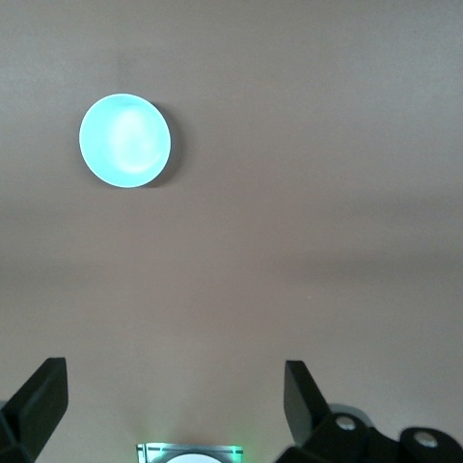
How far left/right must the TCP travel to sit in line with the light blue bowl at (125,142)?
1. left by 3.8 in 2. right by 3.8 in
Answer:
1
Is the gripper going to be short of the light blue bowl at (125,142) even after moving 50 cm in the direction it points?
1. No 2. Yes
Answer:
1
